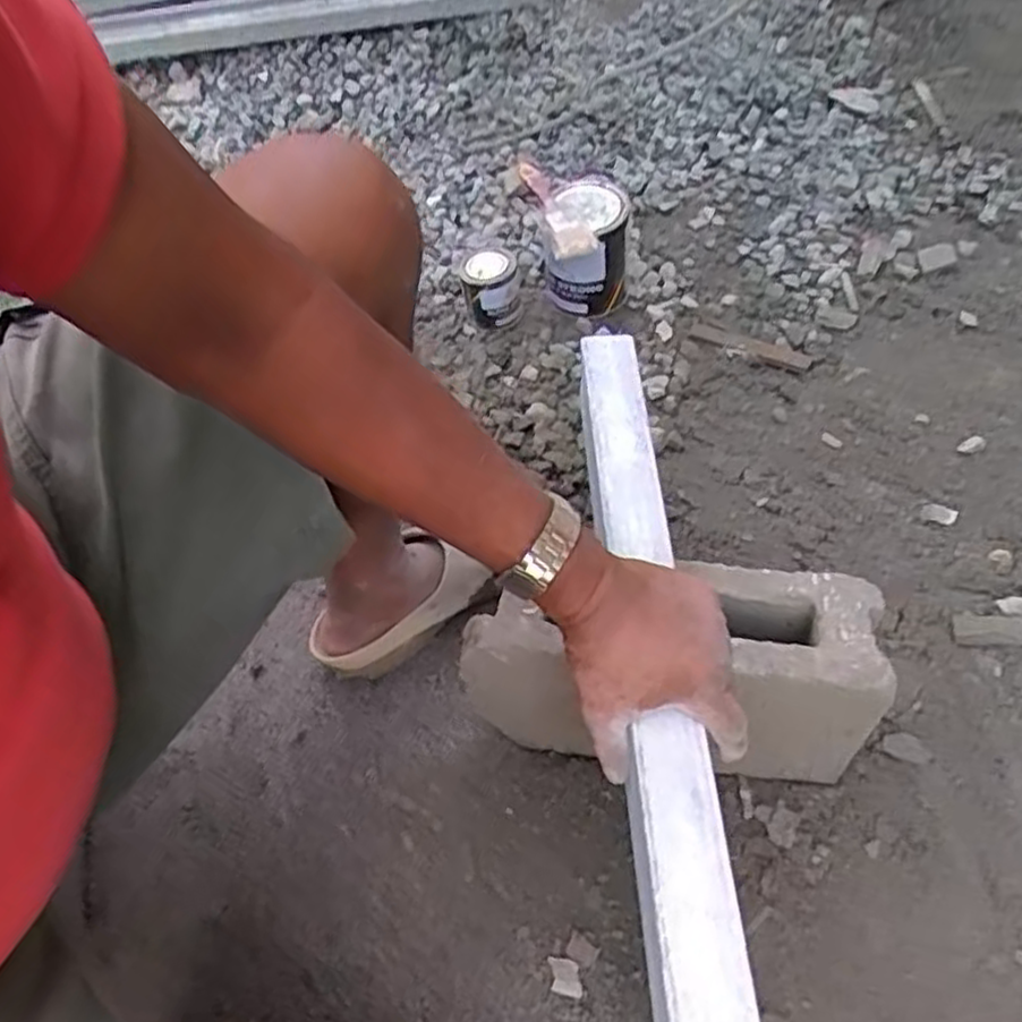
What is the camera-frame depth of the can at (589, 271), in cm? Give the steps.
Opposite edges: (591, 175), (582, 317)
Real size parallel to the image plane ≈ 17.5 cm
Size in pixels = sqrt((591 - 582)^2 + (317 - 175)^2) = 142 px
Focal length ≈ 830 px
Depth = focal length * real size / size in pixels = 830 * 17.5 / 142 = 102.3 cm
